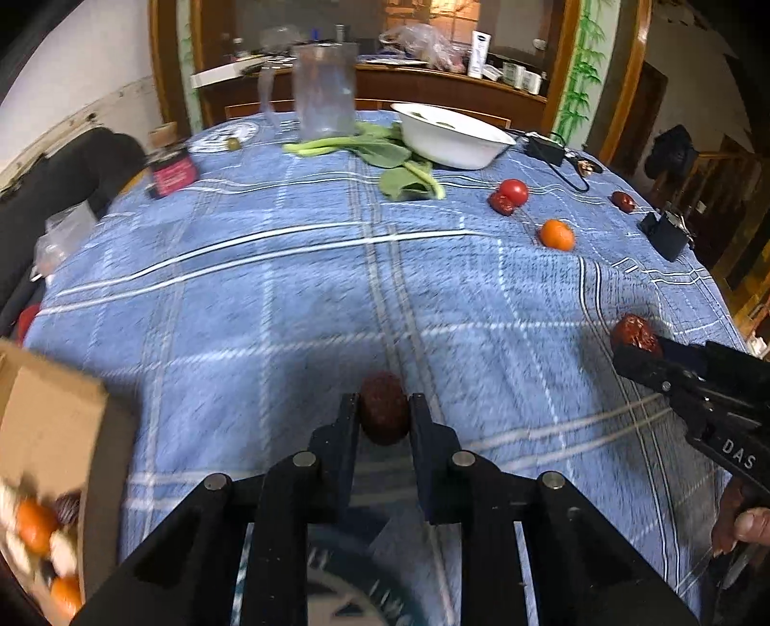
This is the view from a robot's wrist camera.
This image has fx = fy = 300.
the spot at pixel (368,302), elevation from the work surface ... 0.0 cm
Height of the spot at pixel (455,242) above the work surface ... 2.3 cm
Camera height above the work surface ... 13.8 cm
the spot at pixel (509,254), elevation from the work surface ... 2.1 cm
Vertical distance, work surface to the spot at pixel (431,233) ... 2.6 cm
